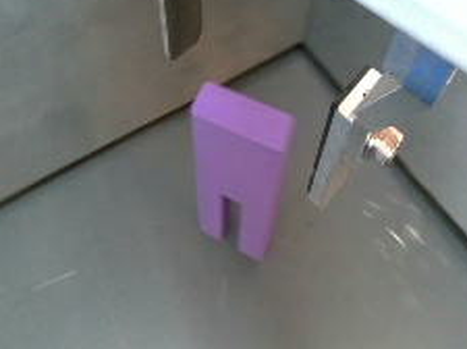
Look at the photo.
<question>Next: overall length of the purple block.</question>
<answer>~98 millimetres</answer>
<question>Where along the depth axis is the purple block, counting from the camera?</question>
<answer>~175 millimetres</answer>
